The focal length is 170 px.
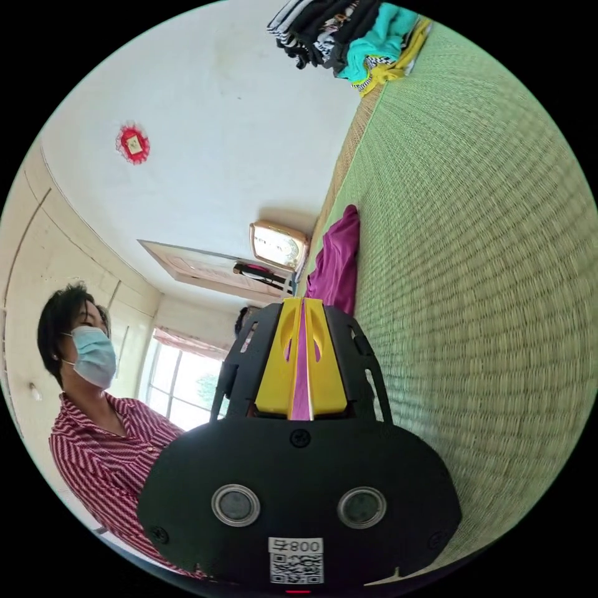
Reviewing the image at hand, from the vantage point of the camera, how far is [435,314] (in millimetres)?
79

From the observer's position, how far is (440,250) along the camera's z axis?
0.081 m

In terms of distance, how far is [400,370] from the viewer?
0.098 meters

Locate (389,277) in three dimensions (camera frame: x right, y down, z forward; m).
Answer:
(0.079, -0.023, 0.137)

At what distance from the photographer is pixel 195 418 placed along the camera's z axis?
2.506 meters

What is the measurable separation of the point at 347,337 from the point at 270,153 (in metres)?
0.768

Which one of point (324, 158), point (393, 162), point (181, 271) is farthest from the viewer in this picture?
point (181, 271)

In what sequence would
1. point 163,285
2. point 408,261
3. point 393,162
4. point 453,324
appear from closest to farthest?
1. point 453,324
2. point 408,261
3. point 393,162
4. point 163,285

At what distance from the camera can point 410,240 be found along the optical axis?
0.370ft

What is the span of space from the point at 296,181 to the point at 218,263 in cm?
113.6

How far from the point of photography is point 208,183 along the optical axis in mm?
688

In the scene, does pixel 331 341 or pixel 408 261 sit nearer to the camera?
pixel 331 341

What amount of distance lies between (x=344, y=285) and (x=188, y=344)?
10.634 ft

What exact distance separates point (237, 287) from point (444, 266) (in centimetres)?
222.7

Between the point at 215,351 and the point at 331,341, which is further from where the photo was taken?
the point at 215,351

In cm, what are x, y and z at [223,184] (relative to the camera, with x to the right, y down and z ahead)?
(-35.6, -58.3, 69.2)

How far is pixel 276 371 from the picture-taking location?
72 mm

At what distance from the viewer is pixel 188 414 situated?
250.8 cm

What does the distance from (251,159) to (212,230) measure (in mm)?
621

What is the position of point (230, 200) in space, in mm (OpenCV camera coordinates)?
(-349, -545, 789)

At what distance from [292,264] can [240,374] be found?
3.671 ft

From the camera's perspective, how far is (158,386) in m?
2.569

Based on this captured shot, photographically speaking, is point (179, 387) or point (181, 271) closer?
point (181, 271)
